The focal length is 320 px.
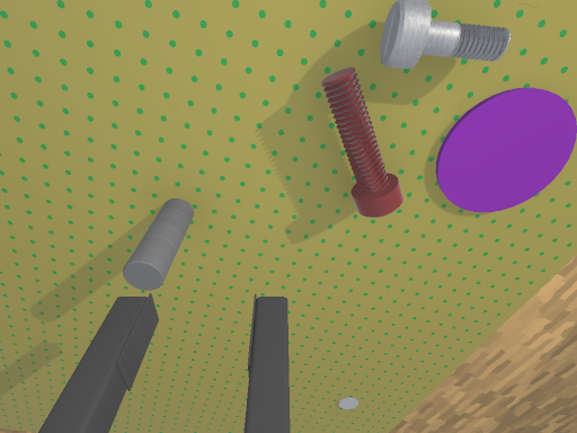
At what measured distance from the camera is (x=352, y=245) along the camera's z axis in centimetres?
25.5

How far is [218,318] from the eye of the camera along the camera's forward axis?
30.2cm

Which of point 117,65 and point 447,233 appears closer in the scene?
point 117,65

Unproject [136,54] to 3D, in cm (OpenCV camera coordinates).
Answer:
(-8.6, -9.2, 18.1)

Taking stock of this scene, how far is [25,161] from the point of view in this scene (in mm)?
215

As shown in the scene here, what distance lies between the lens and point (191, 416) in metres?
0.401

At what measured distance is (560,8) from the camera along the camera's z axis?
0.556ft

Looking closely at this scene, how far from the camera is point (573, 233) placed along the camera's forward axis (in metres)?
0.250

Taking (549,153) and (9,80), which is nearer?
(9,80)

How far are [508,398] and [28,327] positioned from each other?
7.917 ft

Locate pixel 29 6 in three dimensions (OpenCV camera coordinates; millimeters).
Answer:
(-136, -111, 168)

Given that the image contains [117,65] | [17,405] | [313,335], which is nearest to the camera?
[117,65]

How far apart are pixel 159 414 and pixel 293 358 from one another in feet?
0.666

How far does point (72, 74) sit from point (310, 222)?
0.177 m

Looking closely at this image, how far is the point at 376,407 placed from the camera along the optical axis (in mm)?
391

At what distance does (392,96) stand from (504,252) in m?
0.165

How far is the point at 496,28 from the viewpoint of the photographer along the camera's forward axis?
0.521 feet
